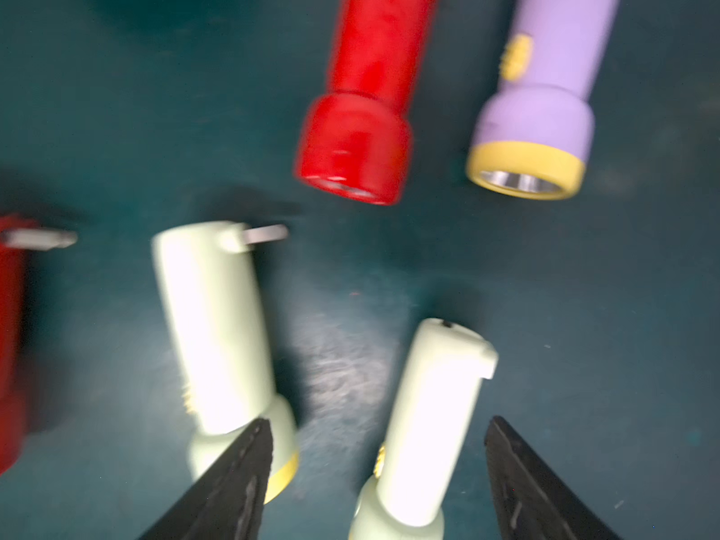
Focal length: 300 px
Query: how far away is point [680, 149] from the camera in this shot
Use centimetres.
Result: 15.4 cm
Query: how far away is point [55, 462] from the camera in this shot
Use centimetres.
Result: 18.5 cm
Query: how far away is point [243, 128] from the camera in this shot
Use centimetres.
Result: 15.8 cm
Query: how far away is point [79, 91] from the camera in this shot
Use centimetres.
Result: 15.7 cm
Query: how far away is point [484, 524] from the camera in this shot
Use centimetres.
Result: 18.7 cm
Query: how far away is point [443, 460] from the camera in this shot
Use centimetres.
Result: 14.1 cm
